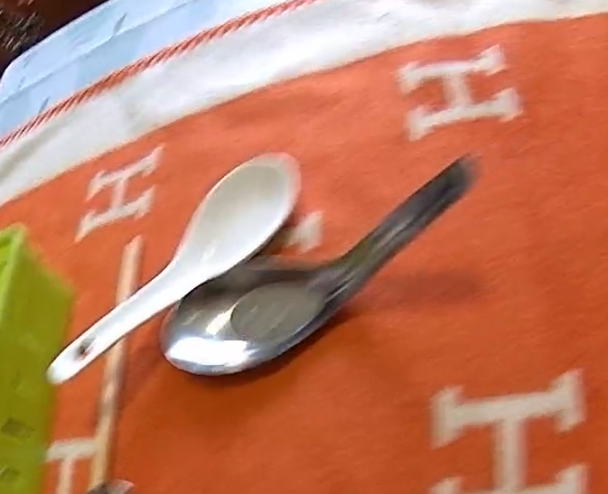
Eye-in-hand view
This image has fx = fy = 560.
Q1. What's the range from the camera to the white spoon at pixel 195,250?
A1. 21.9 centimetres.

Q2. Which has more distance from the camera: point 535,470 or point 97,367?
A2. Point 97,367.

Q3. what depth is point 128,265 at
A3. 24.2 centimetres.

